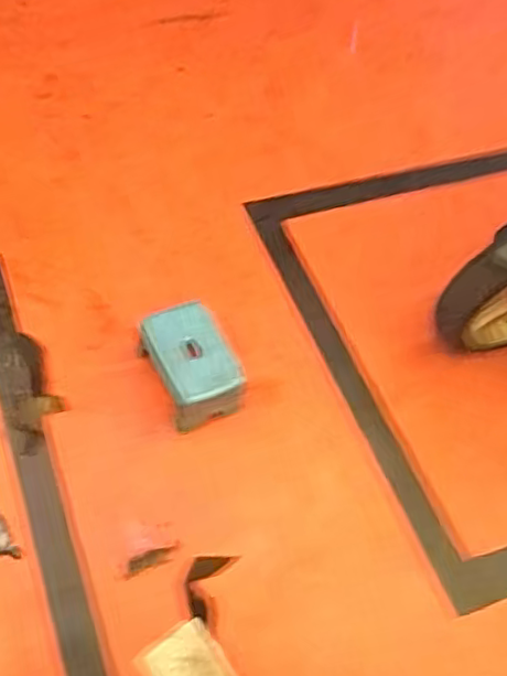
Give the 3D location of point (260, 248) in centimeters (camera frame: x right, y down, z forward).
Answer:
(0.9, -26.3, 202.1)

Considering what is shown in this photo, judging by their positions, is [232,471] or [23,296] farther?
[23,296]

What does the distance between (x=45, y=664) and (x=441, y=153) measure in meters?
2.020

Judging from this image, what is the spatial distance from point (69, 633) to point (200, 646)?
274 mm

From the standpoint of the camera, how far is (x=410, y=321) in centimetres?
193.9

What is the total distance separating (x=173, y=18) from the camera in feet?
8.316

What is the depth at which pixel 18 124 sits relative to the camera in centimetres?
212.0

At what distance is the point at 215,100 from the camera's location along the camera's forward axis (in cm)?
235.9

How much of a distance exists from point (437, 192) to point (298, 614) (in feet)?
4.449

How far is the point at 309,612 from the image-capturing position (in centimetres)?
146.8

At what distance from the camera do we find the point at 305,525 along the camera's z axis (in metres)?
1.566

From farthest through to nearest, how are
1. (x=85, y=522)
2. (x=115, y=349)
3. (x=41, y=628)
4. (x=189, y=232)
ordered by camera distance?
(x=189, y=232) > (x=115, y=349) > (x=85, y=522) > (x=41, y=628)

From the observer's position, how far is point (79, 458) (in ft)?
5.105

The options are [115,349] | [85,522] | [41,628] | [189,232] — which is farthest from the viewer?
[189,232]

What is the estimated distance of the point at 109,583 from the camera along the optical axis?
55.09 inches

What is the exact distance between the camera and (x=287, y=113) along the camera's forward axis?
2.426 metres

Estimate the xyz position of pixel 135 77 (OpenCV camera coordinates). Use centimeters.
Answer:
(-41.9, -88.6, 229.1)

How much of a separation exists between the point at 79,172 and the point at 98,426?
869 mm

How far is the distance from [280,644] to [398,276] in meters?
1.079

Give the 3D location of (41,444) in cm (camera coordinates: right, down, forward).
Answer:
(-52.0, 26.1, 155.6)

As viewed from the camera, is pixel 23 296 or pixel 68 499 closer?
pixel 68 499

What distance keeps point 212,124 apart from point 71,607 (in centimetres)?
161.8

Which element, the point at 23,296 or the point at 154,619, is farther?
the point at 23,296
